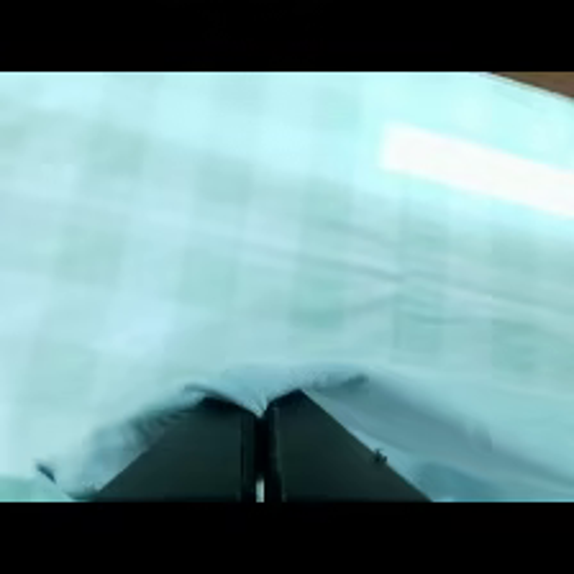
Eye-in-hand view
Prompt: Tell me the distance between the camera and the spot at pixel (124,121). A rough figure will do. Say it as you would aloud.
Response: Forty-three centimetres.

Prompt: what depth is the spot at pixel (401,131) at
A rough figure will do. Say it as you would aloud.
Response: Forty-eight centimetres.

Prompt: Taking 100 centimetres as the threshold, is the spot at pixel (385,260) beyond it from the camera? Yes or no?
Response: No.

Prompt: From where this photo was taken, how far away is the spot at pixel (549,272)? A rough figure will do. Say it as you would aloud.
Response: Forty-eight centimetres.

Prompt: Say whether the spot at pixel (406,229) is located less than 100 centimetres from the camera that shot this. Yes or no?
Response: Yes.

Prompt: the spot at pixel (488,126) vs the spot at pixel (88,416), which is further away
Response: The spot at pixel (488,126).

